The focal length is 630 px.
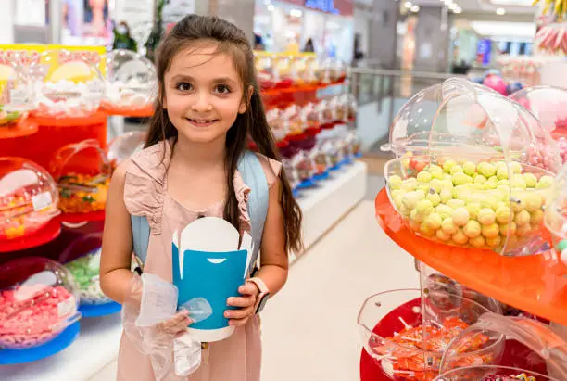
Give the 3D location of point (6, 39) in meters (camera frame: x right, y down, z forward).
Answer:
(-1.45, -0.79, 3.34)

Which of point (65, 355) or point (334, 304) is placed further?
point (334, 304)

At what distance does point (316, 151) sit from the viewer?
633cm

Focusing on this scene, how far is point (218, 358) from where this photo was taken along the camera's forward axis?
1.77m

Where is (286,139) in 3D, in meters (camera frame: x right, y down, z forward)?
(0.03, -0.46, 5.73)

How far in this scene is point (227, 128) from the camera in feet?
5.40

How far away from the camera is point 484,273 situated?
121 cm

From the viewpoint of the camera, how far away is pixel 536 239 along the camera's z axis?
131cm

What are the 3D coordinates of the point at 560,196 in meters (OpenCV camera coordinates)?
(0.53, 0.01, 1.22)

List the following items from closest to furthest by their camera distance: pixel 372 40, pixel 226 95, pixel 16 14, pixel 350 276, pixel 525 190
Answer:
1. pixel 525 190
2. pixel 226 95
3. pixel 16 14
4. pixel 350 276
5. pixel 372 40

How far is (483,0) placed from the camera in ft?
30.1

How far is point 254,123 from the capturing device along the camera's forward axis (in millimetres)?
1837

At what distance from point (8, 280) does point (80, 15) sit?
10.3ft

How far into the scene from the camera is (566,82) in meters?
3.06

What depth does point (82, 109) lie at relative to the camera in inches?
123

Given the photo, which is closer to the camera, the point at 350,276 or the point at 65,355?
the point at 65,355

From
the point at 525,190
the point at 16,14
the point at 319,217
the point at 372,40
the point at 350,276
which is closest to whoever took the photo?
the point at 525,190

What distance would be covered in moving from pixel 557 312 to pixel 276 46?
5.91 meters

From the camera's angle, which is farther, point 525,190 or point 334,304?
point 334,304

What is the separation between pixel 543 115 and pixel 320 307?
2348 mm

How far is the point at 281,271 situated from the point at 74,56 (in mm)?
1967

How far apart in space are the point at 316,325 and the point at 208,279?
2.63 metres

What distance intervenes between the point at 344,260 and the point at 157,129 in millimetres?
3651
